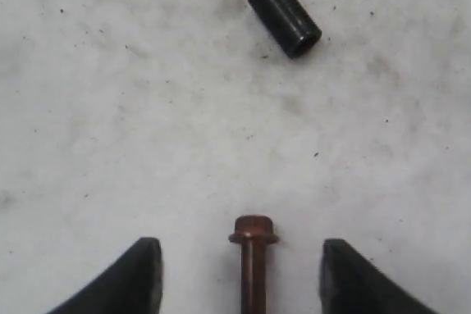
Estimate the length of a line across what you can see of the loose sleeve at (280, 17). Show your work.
Physical size ≈ 1.8 cm
Edges: (267, 28), (299, 3)
Size in pixels = √((299 - 267)² + (28 - 3)²) = 41 px
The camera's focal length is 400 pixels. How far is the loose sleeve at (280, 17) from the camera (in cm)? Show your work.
Depth = focal length × physical size / size in pixels = 400 × 1.8 / 41 = 17.6 cm
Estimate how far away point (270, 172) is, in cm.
17.9
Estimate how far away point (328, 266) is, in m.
0.112
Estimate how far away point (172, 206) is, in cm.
17.6
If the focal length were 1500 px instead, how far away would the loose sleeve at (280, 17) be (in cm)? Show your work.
Depth = focal length × physical size / size in pixels = 1500 × 1.8 / 41 = 65.9 cm
